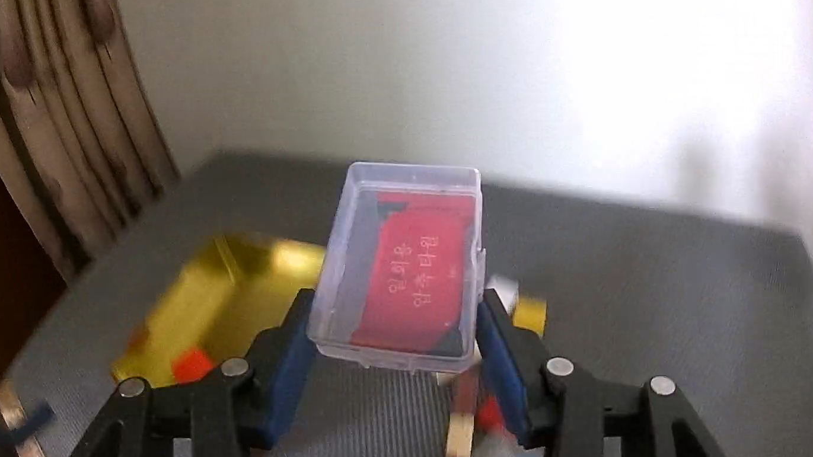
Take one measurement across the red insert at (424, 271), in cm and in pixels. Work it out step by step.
Actual size ≈ 2.8 cm
Edges: (373, 265), (463, 277)
Size in pixels = √((463 − 373)² + (277 − 265)²) = 91 px
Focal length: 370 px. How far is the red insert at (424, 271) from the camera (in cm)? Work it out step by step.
Depth = focal length × actual size ÷ size in pixels = 370 × 2.8 ÷ 91 = 11.4 cm
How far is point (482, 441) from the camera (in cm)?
25.0
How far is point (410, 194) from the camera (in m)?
0.13
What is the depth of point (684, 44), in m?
0.37
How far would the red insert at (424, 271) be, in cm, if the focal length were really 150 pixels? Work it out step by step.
Depth = focal length × actual size ÷ size in pixels = 150 × 2.8 ÷ 91 = 4.6 cm
